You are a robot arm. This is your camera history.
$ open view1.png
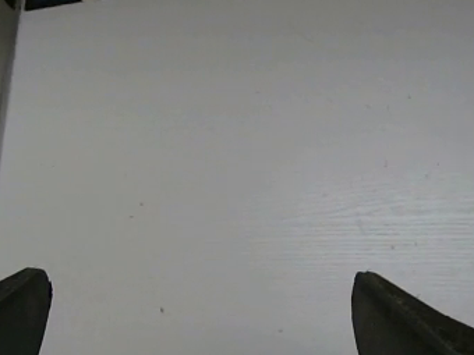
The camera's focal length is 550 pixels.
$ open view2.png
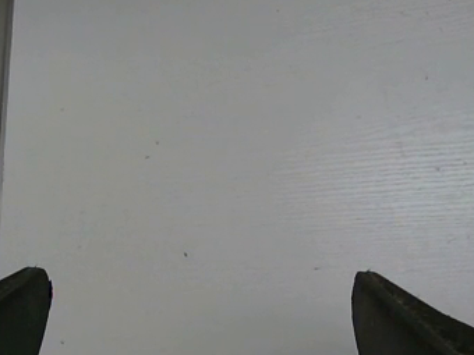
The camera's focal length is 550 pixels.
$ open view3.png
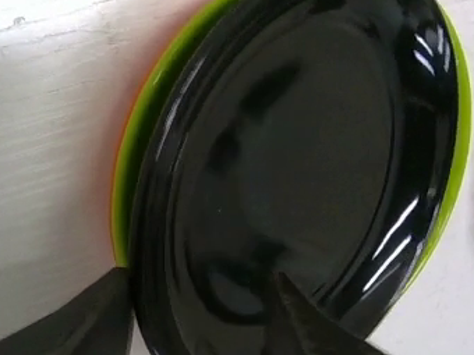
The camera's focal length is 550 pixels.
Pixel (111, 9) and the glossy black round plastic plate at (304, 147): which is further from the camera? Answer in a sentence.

It would be the glossy black round plastic plate at (304, 147).

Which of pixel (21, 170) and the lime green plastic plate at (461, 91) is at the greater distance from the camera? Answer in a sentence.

The lime green plastic plate at (461, 91) sits farther back.

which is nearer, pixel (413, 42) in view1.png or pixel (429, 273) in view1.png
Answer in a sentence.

Pixel (429, 273) in view1.png is in front.

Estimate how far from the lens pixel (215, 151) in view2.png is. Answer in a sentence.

Pixel (215, 151) in view2.png sits about 46.9 centimetres away.

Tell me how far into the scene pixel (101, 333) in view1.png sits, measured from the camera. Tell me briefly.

Maybe 49.2 centimetres.

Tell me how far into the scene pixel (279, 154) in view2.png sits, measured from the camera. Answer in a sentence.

Its depth is about 45.1 centimetres.

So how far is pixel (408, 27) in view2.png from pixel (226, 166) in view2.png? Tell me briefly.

Estimated: 18.1 centimetres.

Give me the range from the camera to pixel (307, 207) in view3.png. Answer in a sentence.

I'd estimate 20.0 centimetres.

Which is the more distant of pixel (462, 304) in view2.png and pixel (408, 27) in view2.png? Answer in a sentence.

Pixel (408, 27) in view2.png is further.

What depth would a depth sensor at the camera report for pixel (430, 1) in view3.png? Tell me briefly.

Maybe 18.9 centimetres.

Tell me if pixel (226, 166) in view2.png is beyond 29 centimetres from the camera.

yes

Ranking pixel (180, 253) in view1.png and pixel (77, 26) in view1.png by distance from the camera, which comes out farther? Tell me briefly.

Probably pixel (77, 26) in view1.png.

